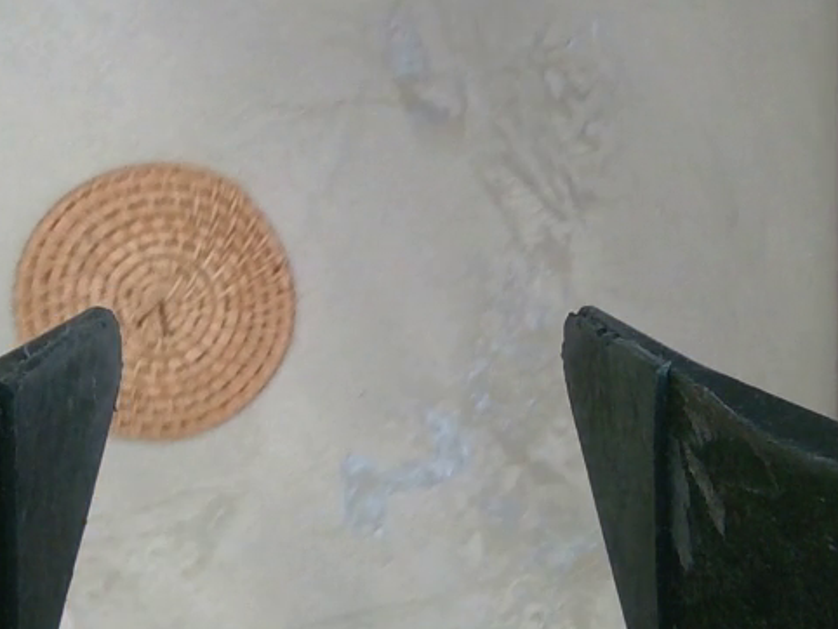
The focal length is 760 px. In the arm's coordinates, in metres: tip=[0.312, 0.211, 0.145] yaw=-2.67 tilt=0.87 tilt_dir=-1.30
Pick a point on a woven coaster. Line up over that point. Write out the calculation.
Woven coaster: at (153, 245)
Spot straight below the gripper: (262, 267)
Offset right in the picture ≈ -0.038 m
Offset up in the picture ≈ 0.008 m
Picture right, in the arm's axes = (cos(yaw), sin(yaw)) = (cos(-2.67), sin(-2.67)) = (-0.891, -0.454)
Picture up, in the arm's axes = (-sin(yaw), cos(yaw)) = (0.454, -0.891)
Move = offset right × picture right + offset up × picture up = -0.038 × (-0.891, -0.454) + 0.008 × (0.454, -0.891) = (0.037, 0.010) m
New position = tip + move = (0.312, 0.211) + (0.037, 0.010) = (0.349, 0.221) m
Length of the move = √(0.037² + 0.010²) = 0.038 m
Already lined up (within 0.02 m)? 0.038 ≥ 0.02, so no
